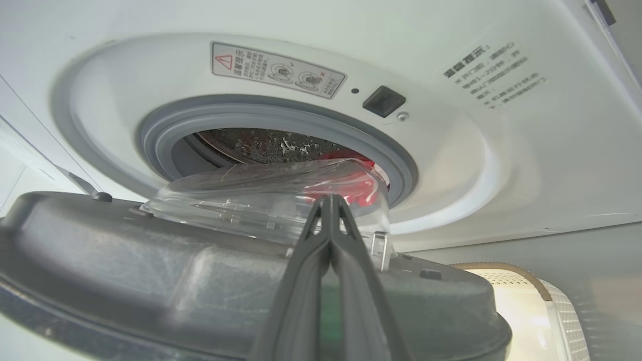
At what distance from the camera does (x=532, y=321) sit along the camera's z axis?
0.38 meters

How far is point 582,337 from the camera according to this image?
0.32 meters
